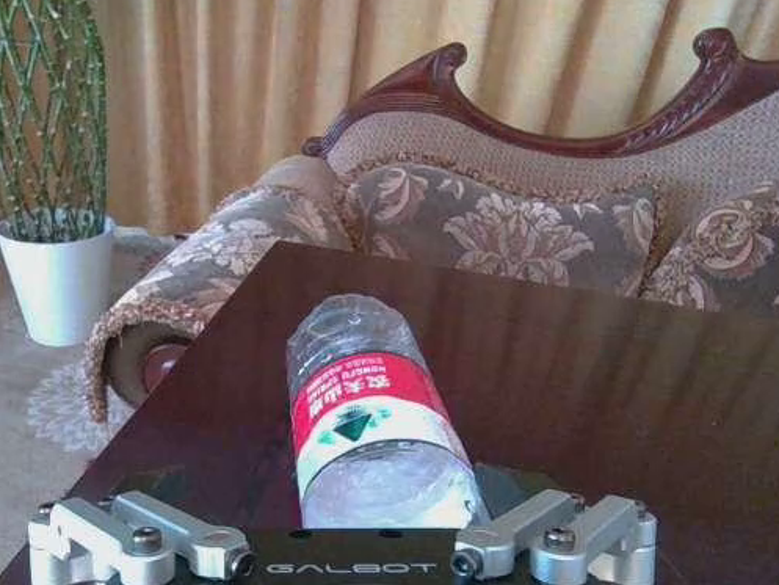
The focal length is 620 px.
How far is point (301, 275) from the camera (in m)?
0.475
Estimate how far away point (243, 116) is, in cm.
220.4
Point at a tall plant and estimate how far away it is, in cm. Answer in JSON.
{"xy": [44, 69], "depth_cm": 165.7}
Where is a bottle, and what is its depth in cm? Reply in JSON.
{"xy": [355, 336], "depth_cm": 27.6}
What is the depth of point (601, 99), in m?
1.899
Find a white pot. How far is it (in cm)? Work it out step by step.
Location: (58, 278)
Endpoints: (13, 284), (108, 281)
Apparent size = sqrt((108 - 13)^2 + (284 - 281)^2) = 95 px
True size ≈ 26.6 cm
Depth = focal length * true size / apparent size = 620 * 26.6 / 95 = 173.6 cm
